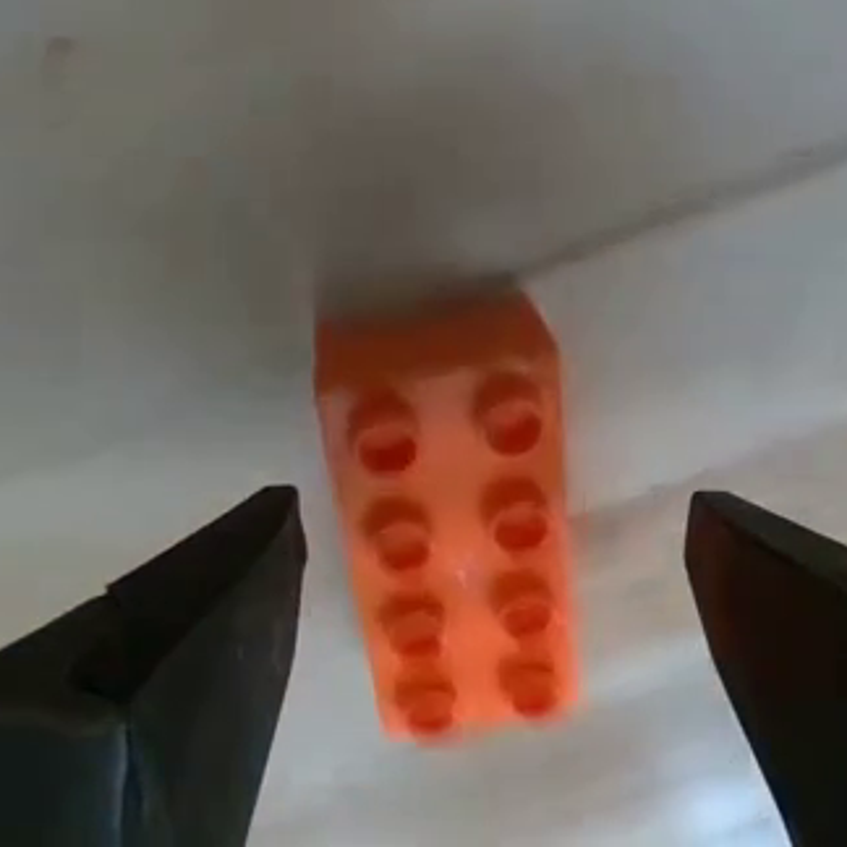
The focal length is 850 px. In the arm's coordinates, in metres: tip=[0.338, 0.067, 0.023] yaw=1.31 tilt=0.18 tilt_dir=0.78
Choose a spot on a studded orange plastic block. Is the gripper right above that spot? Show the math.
Studded orange plastic block: at (443, 380)
Going straight down, the gripper lands at: (498, 495)
Offset right in the picture ≈ -0.008 m
Offset up in the picture ≈ 0.018 m
Picture right, in the arm's axes = (cos(yaw), sin(yaw)) = (cos(1.31), sin(1.31)) = (0.258, 0.966)
Picture up, in the arm's axes = (-sin(yaw), cos(yaw)) = (-0.966, 0.258)
Move = offset right × picture right + offset up × picture up = -0.008 × (0.258, 0.966) + 0.018 × (-0.966, 0.258) = (-0.019, -0.003) m
New position = tip + move = (0.338, 0.067) + (-0.019, -0.003) = (0.319, 0.064) m
Length of the move = √((-0.019)² + (-0.003)²) = 0.019 m
Lined up (within 0.02 m)? 0.019 < 0.02, so yes
